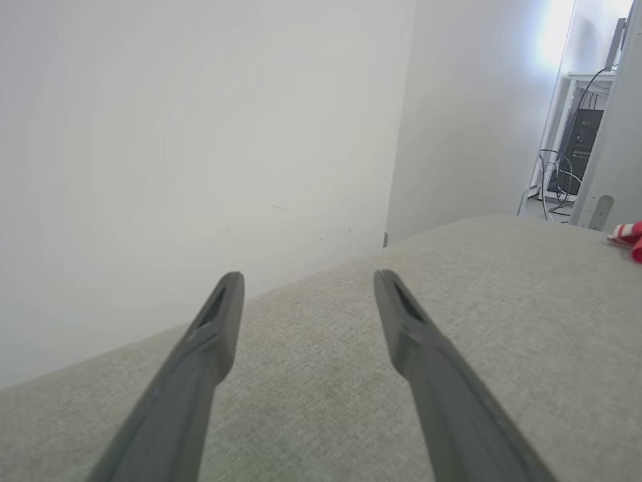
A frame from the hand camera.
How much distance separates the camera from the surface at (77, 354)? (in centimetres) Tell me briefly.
About 31.1 centimetres from the camera.
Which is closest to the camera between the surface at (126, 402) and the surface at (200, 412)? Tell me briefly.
That's the surface at (200, 412).
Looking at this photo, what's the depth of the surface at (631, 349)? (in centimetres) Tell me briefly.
It's roughly 20.3 centimetres from the lens.
